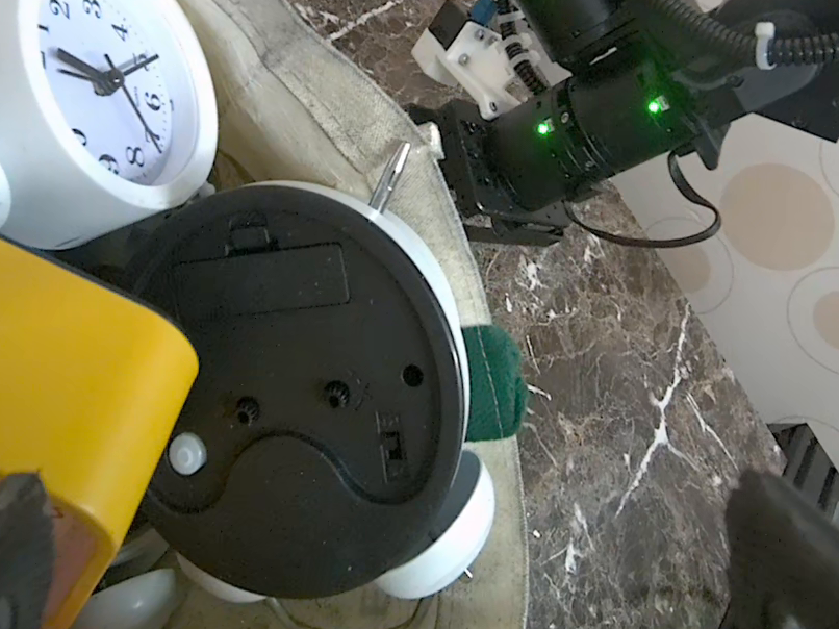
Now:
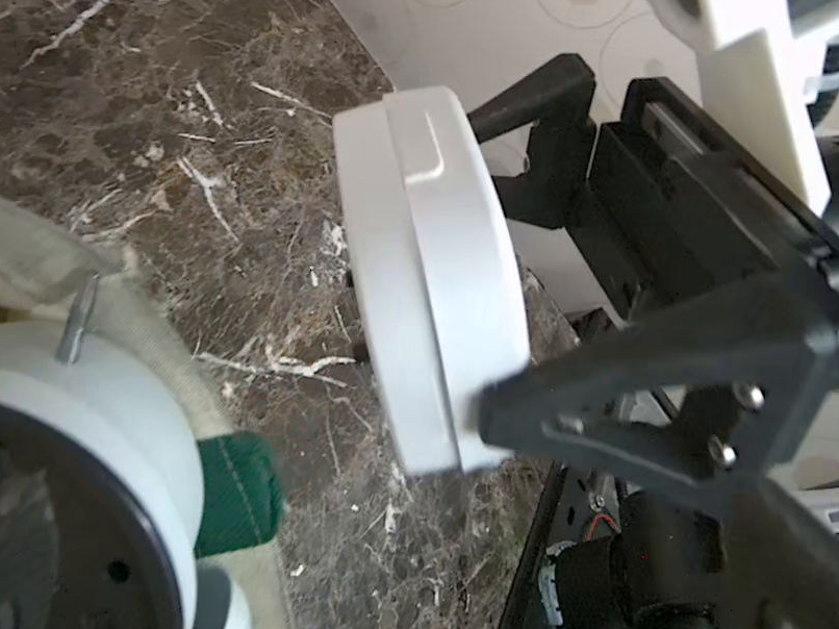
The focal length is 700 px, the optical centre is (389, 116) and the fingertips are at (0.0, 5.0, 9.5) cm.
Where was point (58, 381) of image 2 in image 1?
[376, 214]
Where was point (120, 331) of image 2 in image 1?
[410, 209]
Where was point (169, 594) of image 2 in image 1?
[455, 400]
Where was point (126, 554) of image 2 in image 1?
[422, 356]
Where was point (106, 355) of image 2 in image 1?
[400, 224]
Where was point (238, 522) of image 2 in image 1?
[485, 412]
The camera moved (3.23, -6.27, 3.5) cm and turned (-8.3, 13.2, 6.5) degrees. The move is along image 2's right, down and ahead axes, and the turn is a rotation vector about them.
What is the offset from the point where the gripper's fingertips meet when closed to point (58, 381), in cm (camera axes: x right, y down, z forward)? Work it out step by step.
Match in image 1: (376, 214)
Lens distortion: small
Without the rotation = (376, 214) rotated by (8.3, -13.2, -6.5) degrees = (218, 123)
Shift in y = 123 − 381 = -258 px
Pixels from centre = 123 − 116 = 7 px
Depth = (focal length × move down − pixels from centre × move ahead) / shift = (700 × (-6.27) − 7 × 3.5) / (-258) = (-4389 − 24.5) / (-258) = -4413.5 / (-258) = 17.1 cm
Right of the camera ≈ -8.1 cm
Down from the camera ≈ 6.1 cm
From the fingertips = (right, down, depth) − fingertips = (-8.1, 6.1, 17.1) − (0.0, 5.0, 9.5) = (-8.1, 1.1, 7.6) cm
Would the fingertips close on that exact spot? no
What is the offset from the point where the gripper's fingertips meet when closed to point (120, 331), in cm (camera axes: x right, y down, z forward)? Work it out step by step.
Match in image 1: (410, 209)
Lens distortion: small
Without the rotation = (410, 209) rotated by (8.3, -13.2, -6.5) degrees = (252, 114)
Shift in y = 114 − 331 = -217 px
Pixels from centre = 114 − 116 = -2 px
Depth = (focal length × move down − pixels from centre × move ahead) / shift = (700 × (-6.27) − (-2) × 3.5) / (-217) = (-4389 − (-7)) / (-217) = -4382 / (-217) = 20.2 cm
Right of the camera ≈ -7.8 cm
Down from the camera ≈ 5.8 cm
From the fingertips = (right, down, depth) − fingertips = (-7.8, 5.8, 20.2) − (0.0, 5.0, 9.5) = (-7.8, 0.8, 10.7) cm
Would the fingertips close on that exact spot? no
